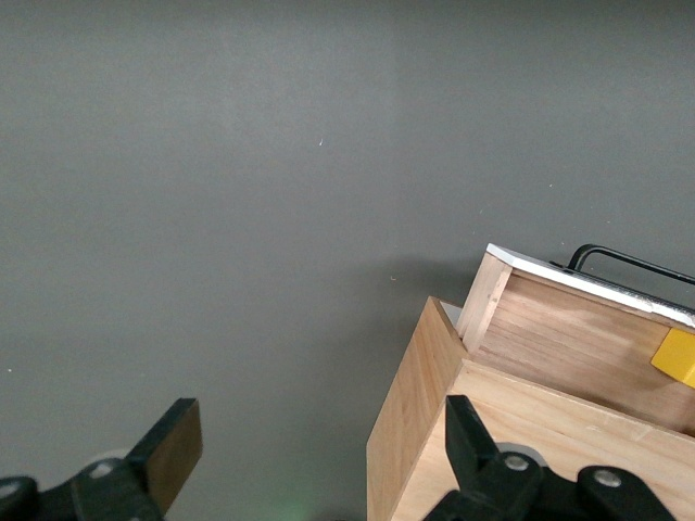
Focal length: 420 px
Query: Sideways adjustment for the box at x=419, y=411 in m?
Result: 0.084 m right.
Query: Say whether the arm needs to shift left or right to align with the block at x=675, y=355.
Result: Right.
Query: How far is the box at x=419, y=411 in front of your fingers, counting only the gripper's forward direction in m?
Result: 0.280 m.
Query: How far forward of the tool tip is the block at x=675, y=355, along the tool axis in m?
Result: 0.266 m.
